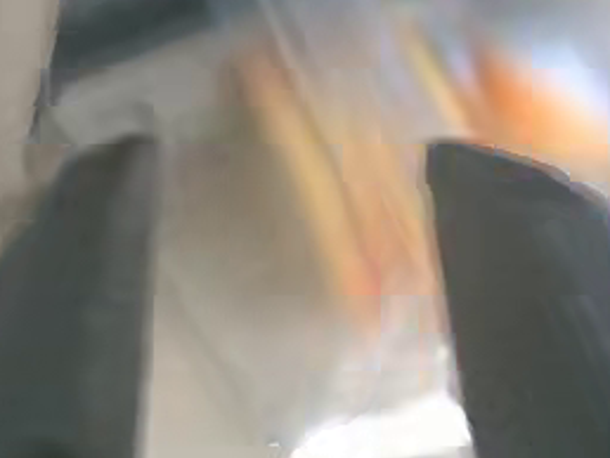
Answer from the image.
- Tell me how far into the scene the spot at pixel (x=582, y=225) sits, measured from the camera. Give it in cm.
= 7.5
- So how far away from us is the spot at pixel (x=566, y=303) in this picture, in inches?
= 2.6
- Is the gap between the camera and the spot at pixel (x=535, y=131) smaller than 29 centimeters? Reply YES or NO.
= YES
